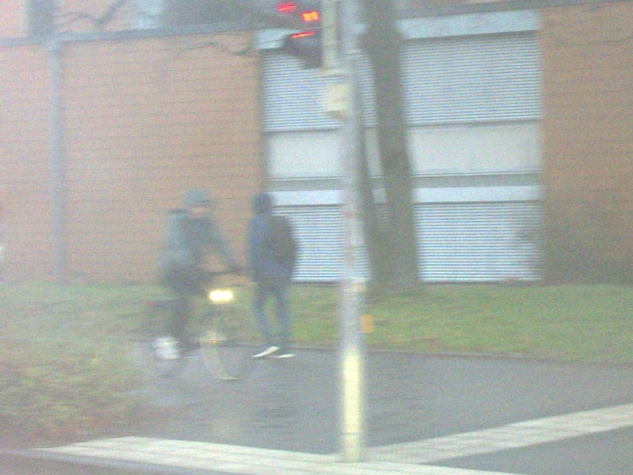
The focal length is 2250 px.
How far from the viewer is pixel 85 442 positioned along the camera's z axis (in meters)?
17.0

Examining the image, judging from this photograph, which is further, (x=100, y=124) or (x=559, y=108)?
(x=100, y=124)

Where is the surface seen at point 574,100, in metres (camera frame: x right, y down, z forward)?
(4.35, -2.29, 38.23)

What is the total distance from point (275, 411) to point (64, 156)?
26.2 m

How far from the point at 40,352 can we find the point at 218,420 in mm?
1625

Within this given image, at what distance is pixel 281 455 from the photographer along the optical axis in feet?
51.4

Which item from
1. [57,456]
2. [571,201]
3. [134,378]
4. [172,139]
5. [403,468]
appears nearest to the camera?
[403,468]

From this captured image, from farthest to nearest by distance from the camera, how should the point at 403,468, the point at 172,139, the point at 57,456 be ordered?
the point at 172,139 → the point at 57,456 → the point at 403,468

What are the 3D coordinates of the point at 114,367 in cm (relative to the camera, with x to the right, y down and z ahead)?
(-163, 104, 1811)

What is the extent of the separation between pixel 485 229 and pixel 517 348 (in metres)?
16.9

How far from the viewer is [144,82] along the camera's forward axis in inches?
1710

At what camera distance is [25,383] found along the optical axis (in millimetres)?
17285

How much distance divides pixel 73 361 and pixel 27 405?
2.43ft

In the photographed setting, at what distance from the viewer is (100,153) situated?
44054mm

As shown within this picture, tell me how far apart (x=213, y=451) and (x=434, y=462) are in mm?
1782

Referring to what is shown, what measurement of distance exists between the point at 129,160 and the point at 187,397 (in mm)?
25443

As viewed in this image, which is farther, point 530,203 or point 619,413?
point 530,203

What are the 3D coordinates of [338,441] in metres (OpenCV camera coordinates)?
(0.16, 1.48, 16.42)

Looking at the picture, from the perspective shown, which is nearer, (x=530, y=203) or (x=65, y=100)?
(x=530, y=203)

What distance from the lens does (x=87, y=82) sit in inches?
1744

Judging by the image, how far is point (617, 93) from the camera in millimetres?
37783

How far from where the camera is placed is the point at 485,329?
80.3 ft

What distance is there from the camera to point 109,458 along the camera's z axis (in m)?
16.1
